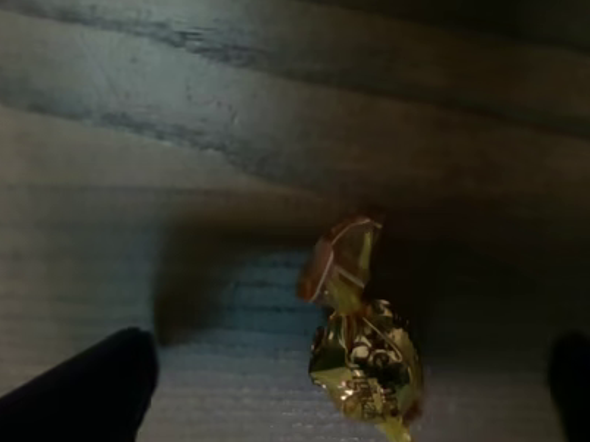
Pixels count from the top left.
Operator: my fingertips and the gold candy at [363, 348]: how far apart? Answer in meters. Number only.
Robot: 0.013
